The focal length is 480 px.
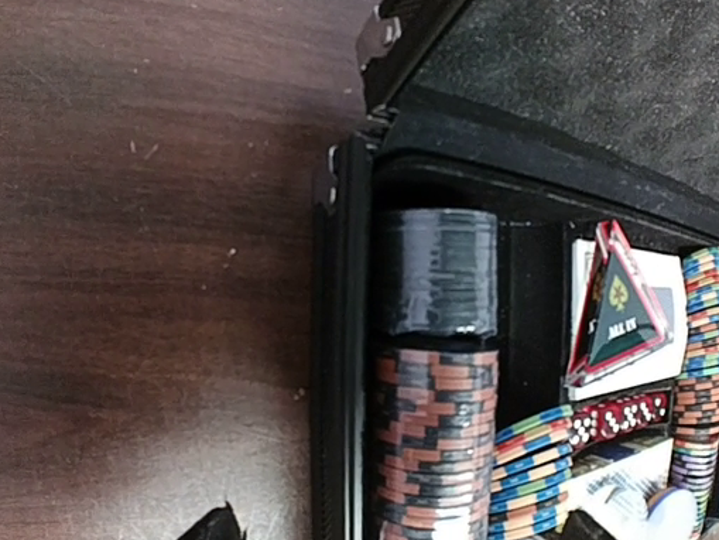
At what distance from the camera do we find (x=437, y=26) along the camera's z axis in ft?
0.332

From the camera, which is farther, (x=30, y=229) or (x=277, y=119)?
(x=277, y=119)

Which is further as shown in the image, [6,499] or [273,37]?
[273,37]

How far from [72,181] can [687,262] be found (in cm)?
27.5

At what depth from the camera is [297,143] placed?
6.02 inches

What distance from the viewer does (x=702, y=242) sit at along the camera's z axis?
0.678 feet

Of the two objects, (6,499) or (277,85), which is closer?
(6,499)

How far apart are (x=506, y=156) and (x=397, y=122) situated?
39 millimetres

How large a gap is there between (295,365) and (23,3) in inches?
5.97

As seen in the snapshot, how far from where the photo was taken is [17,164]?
0.372 ft

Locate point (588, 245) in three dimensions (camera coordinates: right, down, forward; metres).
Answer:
(0.092, -0.011, 0.176)

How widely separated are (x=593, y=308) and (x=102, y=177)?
18.0 centimetres

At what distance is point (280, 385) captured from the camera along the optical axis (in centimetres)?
14.6

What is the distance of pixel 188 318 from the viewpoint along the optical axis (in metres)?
0.135

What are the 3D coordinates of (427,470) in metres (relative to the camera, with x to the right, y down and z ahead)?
(0.018, 0.054, 0.120)

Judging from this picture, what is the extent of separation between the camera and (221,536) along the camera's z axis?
8.3 cm

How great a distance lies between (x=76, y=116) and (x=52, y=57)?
2.3 cm

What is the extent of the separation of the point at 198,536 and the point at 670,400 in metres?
0.247

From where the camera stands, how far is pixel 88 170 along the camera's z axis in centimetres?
12.3

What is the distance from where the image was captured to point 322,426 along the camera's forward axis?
0.139 meters

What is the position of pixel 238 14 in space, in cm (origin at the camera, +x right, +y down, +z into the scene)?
(-4.3, -8.7, 14.5)
